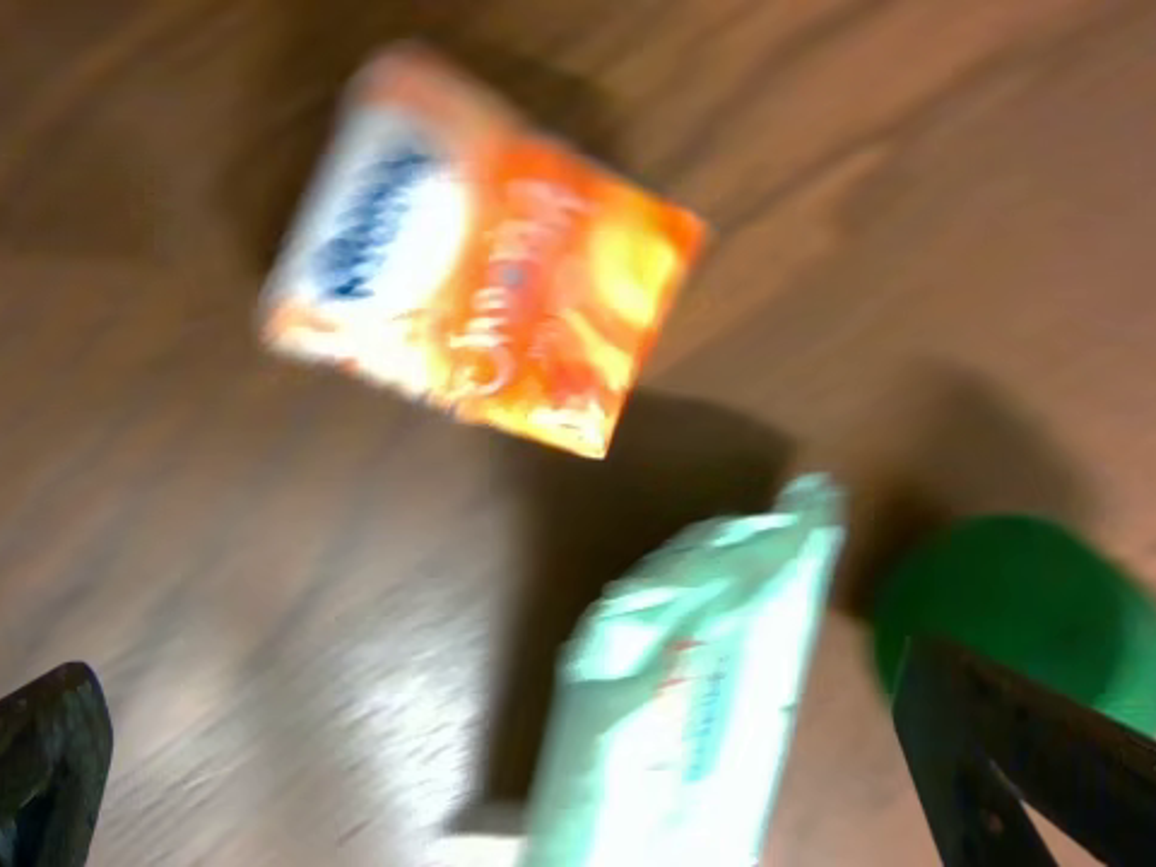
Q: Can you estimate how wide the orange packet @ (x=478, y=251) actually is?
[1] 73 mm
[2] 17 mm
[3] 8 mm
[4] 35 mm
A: 1
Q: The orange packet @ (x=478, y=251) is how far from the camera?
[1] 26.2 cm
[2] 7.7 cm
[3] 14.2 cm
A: 3
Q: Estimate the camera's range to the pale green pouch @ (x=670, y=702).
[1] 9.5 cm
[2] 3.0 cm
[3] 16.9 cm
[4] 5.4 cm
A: 3
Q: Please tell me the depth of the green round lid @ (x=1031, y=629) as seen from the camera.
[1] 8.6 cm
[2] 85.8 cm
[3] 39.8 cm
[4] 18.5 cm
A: 4
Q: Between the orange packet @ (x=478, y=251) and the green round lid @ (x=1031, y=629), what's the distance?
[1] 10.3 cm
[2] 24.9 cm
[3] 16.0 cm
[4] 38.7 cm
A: 3
